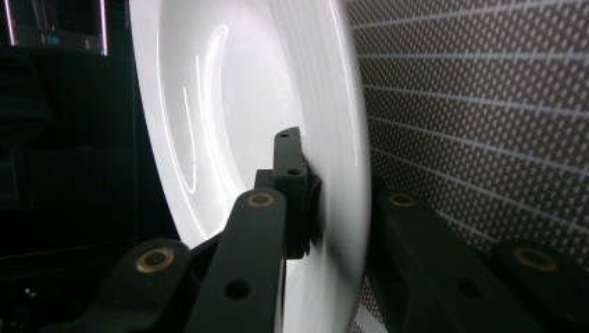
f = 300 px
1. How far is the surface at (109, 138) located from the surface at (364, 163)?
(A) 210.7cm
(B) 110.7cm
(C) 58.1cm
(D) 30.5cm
(A) 210.7cm
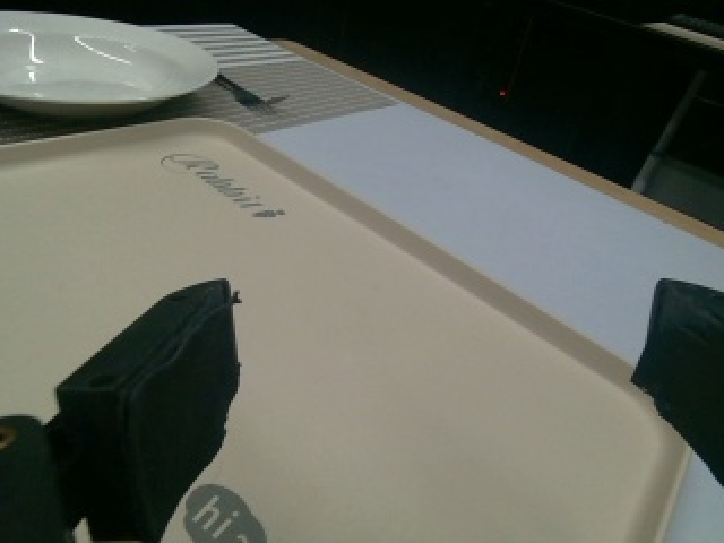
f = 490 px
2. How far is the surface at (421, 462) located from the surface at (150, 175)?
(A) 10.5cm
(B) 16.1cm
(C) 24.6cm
(C) 24.6cm
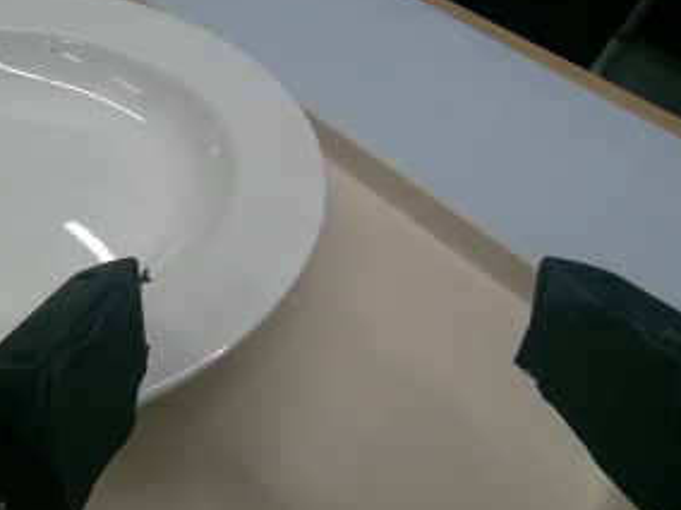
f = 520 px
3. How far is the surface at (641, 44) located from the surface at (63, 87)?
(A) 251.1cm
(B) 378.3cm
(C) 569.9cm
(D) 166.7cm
(D) 166.7cm
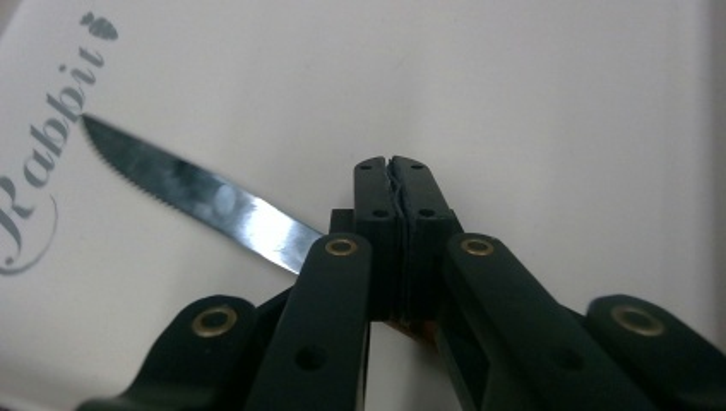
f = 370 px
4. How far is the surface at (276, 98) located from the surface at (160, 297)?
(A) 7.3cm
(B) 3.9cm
(A) 7.3cm
